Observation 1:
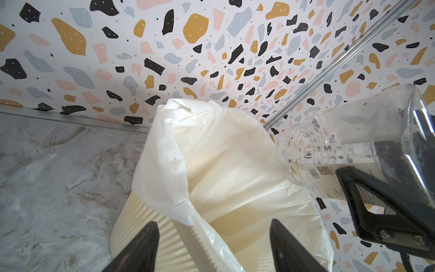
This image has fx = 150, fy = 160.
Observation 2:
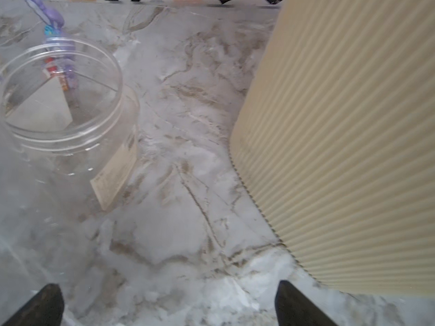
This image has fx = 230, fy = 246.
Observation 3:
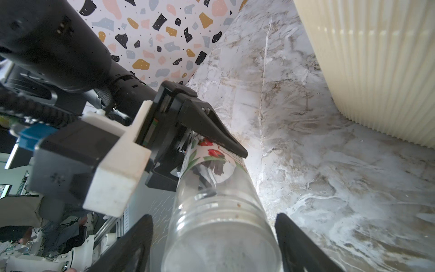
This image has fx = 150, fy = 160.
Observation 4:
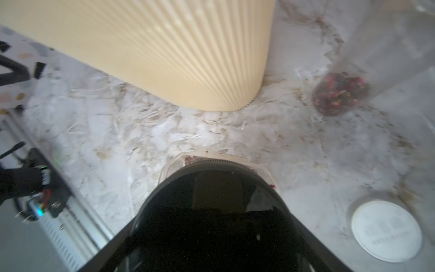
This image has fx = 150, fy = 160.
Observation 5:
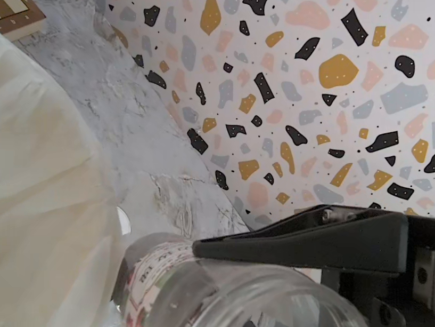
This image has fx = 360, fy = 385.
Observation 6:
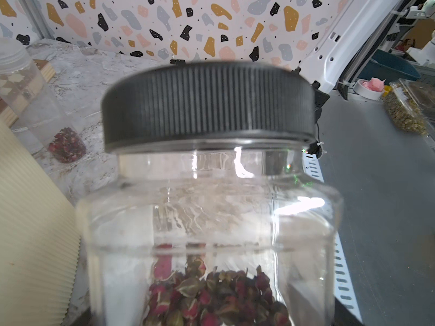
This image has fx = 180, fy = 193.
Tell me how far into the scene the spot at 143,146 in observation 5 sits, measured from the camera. about 64.8 cm
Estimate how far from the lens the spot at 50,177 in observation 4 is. about 37.2 cm
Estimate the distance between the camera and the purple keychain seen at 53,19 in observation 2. about 19.4 cm
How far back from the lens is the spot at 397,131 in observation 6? about 57.8 cm
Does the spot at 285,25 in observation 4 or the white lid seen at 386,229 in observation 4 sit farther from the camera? the spot at 285,25 in observation 4
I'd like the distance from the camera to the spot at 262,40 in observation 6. about 58.4 cm
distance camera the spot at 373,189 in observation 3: about 20.9 cm
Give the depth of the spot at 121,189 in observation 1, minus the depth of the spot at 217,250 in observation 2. 15.6 cm
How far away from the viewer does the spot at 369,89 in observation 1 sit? about 60.7 cm
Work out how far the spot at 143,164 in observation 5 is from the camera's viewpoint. about 63.0 cm
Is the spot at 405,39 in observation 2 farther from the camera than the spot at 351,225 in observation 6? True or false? false
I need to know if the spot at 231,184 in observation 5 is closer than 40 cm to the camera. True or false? false
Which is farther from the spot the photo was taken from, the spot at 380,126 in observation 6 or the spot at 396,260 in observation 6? the spot at 380,126 in observation 6
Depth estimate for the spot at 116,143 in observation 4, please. about 34.0 cm
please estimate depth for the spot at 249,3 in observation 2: about 46.1 cm
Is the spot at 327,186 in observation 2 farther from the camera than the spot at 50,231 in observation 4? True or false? false
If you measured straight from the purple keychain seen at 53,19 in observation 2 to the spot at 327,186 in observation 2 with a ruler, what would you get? about 26.8 cm
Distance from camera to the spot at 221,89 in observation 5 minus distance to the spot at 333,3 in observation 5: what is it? about 12.6 cm
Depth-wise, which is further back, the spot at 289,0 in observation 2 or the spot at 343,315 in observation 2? the spot at 343,315 in observation 2
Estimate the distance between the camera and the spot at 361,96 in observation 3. about 16.5 cm
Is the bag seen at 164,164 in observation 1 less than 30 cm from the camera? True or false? true
